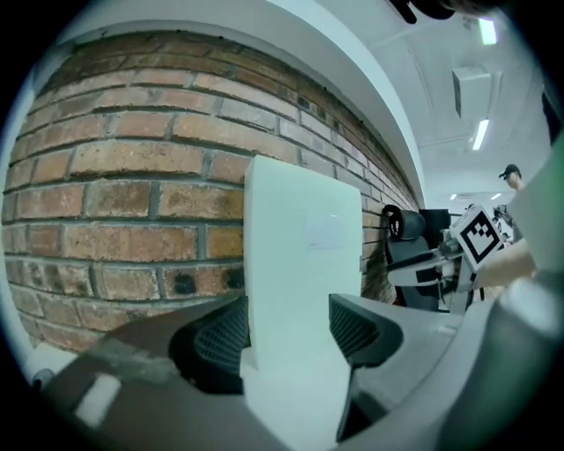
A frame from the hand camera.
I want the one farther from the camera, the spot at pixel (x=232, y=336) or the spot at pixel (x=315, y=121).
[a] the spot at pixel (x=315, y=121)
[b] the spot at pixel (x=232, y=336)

a

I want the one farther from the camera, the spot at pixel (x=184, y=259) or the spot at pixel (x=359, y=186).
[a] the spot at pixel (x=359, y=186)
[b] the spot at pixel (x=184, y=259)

a

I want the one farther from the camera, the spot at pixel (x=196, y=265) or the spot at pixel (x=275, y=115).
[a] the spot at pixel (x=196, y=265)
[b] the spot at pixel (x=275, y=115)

b

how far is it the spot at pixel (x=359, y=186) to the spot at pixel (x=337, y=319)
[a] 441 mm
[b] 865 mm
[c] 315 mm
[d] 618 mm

a

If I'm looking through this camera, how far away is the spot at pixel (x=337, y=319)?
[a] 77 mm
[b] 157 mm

a

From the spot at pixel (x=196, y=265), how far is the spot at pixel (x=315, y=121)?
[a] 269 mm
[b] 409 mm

b

